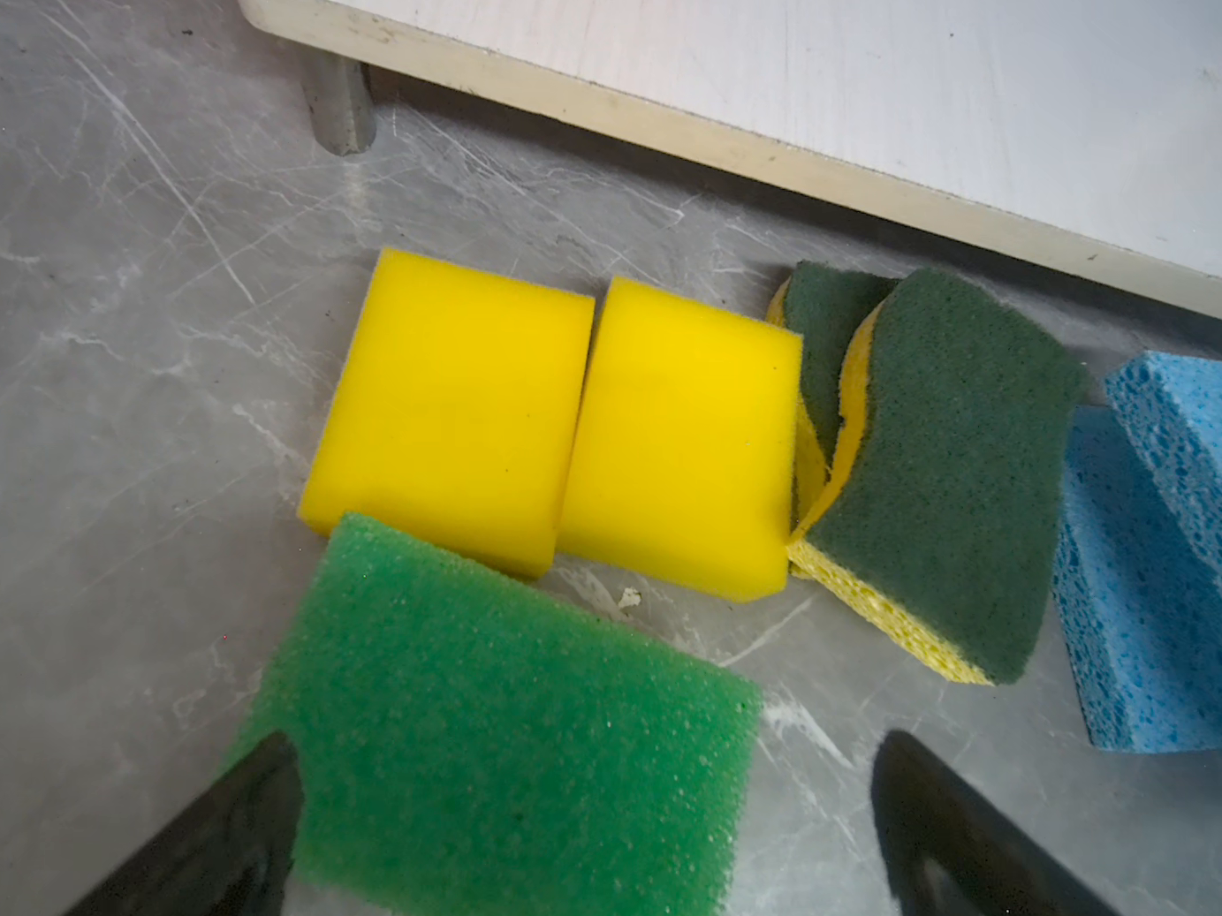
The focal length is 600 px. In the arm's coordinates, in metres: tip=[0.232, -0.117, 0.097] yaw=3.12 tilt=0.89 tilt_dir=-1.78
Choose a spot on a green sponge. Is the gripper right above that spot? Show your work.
Green sponge: pixel (525, 754)
Going straight down, the gripper lands at: (539, 751)
Offset right in the picture ≈ -0.003 m
Offset up in the picture ≈ 0.000 m
Picture right, in the arm's axes = (cos(yaw), sin(yaw)) = (cos(3.12), sin(3.12)) = (-1.000, 0.022)
Picture up, in the arm's axes = (-sin(yaw), cos(yaw)) = (-0.022, -1.000)
Move = offset right · picture right + offset up · picture up = -0.003 · (-1.000, 0.022) + 0.000 · (-0.022, -1.000) = (0.003, 0.000) m
New position = tip + move = (0.232, -0.117) + (0.003, 0.000) = (0.235, -0.117) m
Length of the move = √(0.003² + 0.000²) = 0.003 m
Lined up (within 0.02 m)? 0.003 < 0.02, so yes
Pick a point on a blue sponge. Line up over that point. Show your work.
Blue sponge: pixel (1179, 688)
Going straight down, the gripper lands at: (539, 751)
Offset right in the picture ≈ 0.232 m
Offset up in the picture ≈ 0.012 m
Picture right, in the arm's axes = (cos(yaw), sin(yaw)) = (cos(3.12), sin(3.12)) = (-1.000, 0.022)
Picture up, in the arm's axes = (-sin(yaw), cos(yaw)) = (-0.022, -1.000)
Move = offset right · picture right + offset up · picture up = 0.232 · (-1.000, 0.022) + 0.012 · (-0.022, -1.000) = (-0.232, -0.007) m
New position = tip + move = (0.232, -0.117) + (-0.232, -0.007) = (0.000, -0.124) m
Length of the move = √((-0.232)² + (-0.007)²) = 0.232 m
Lined up before moving (within 0.02 m)? 0.232 ≥ 0.02, so no
